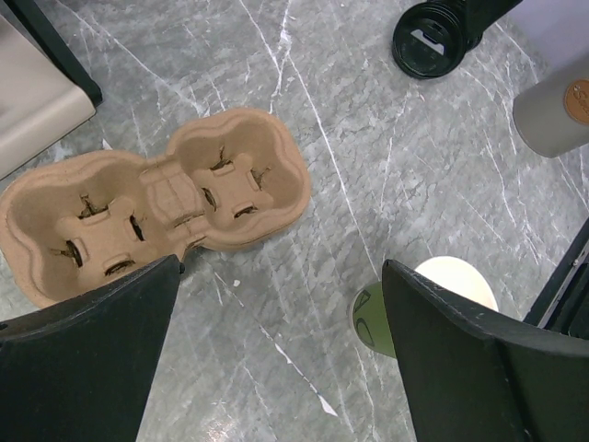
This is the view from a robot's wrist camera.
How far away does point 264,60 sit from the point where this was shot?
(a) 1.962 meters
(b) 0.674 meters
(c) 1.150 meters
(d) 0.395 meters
(d) 0.395 meters
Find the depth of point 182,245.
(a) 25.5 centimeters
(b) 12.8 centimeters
(a) 25.5 centimeters
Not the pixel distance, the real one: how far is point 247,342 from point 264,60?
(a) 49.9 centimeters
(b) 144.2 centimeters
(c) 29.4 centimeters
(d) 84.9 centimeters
(c) 29.4 centimeters
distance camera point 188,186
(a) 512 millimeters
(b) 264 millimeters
(b) 264 millimeters
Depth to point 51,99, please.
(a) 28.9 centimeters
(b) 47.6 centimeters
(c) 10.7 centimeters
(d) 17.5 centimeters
(a) 28.9 centimeters
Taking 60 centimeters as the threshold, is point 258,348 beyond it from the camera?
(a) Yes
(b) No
(b) No
